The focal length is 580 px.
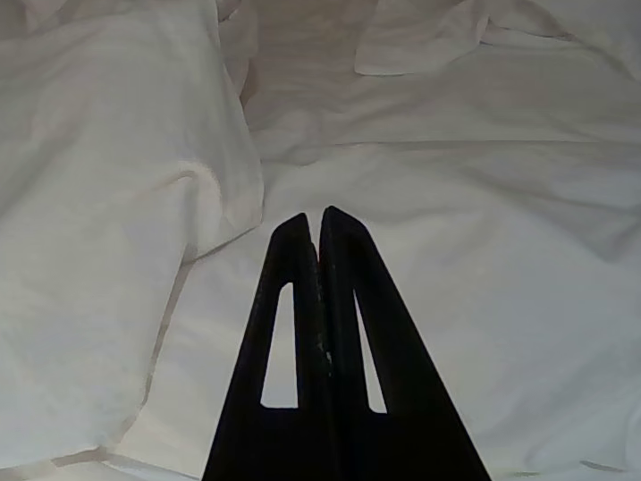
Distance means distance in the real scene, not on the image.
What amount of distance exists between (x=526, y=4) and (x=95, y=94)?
39.7 centimetres

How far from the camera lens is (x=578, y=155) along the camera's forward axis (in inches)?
17.53

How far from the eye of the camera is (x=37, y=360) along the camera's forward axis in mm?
345

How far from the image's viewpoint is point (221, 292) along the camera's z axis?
0.403 meters

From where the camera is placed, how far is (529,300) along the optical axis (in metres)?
0.386

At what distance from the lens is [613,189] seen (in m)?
0.412

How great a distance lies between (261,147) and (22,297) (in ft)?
0.754

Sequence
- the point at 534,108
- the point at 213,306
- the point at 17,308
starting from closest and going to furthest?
1. the point at 17,308
2. the point at 213,306
3. the point at 534,108

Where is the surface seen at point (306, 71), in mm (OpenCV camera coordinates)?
(-15, -167, 580)

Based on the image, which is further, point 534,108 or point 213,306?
point 534,108

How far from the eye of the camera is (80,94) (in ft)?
1.110

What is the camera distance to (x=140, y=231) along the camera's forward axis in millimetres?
351

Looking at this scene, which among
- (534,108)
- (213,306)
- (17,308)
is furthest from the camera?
(534,108)

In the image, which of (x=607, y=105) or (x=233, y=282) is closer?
(x=233, y=282)

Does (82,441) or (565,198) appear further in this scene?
(565,198)

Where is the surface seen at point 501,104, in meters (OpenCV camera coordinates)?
(0.149, -0.113, 0.502)

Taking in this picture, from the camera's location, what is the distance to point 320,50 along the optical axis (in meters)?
0.617

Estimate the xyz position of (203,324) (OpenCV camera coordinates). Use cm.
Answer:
(-8.1, 5.8, 39.2)

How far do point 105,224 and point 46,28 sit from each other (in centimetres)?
14.3

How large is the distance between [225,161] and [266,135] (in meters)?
0.128

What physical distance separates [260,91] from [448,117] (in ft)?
0.573

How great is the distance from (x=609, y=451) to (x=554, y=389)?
4.6cm

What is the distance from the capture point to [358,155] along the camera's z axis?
471mm
